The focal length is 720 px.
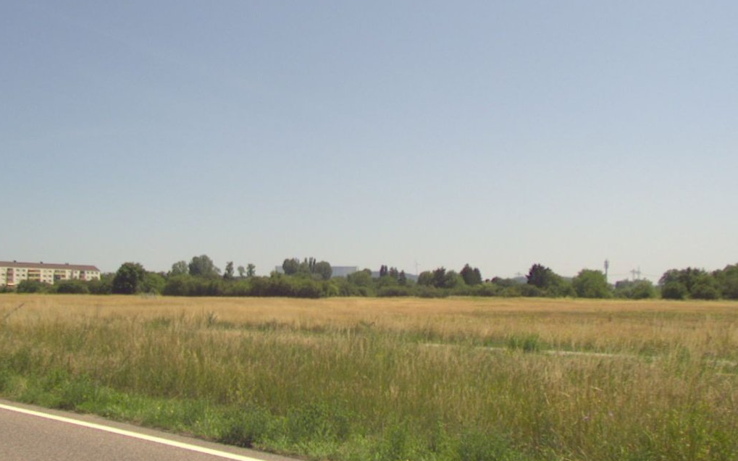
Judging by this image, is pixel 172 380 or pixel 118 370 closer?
pixel 172 380

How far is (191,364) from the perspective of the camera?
9.25 meters

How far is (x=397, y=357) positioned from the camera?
1056 centimetres

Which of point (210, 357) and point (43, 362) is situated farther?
point (43, 362)

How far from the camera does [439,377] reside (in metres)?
8.09

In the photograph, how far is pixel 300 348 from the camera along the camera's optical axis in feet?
37.0

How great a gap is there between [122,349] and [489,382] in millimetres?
5809

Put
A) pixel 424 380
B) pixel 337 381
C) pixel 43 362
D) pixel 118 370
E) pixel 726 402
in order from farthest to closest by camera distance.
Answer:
pixel 43 362 → pixel 118 370 → pixel 424 380 → pixel 337 381 → pixel 726 402

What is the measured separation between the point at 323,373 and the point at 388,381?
0.86m

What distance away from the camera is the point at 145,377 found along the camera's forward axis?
9515 millimetres

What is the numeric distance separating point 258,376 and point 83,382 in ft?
10.6

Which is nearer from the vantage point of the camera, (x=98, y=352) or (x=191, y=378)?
(x=191, y=378)

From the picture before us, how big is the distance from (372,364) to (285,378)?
7.28 feet

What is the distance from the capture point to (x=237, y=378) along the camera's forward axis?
8.67 metres

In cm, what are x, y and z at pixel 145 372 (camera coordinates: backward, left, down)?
(-956, 307, 189)

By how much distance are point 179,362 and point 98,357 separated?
1.57 m

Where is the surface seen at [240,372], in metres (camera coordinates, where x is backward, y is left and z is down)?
(-8.65, 1.58, 1.69)

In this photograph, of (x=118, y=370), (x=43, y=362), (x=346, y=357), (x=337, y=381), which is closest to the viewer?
(x=337, y=381)

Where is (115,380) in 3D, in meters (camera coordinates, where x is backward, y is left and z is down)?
(-9.97, 3.65, 2.09)

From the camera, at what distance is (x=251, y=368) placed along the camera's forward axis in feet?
29.1

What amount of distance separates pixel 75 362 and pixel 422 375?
18.0 feet

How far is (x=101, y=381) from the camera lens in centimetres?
1006

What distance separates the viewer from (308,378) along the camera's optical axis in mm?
8645
